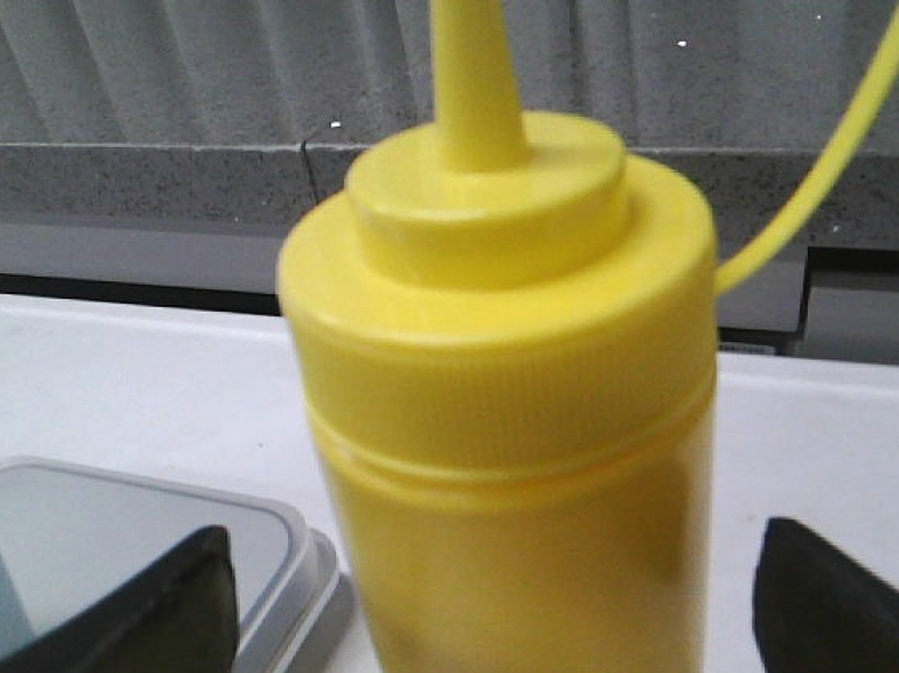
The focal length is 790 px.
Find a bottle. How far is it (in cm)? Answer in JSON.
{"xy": [498, 296], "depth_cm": 9.8}
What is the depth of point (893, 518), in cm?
27.4
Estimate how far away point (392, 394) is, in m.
0.101
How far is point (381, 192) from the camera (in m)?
0.104
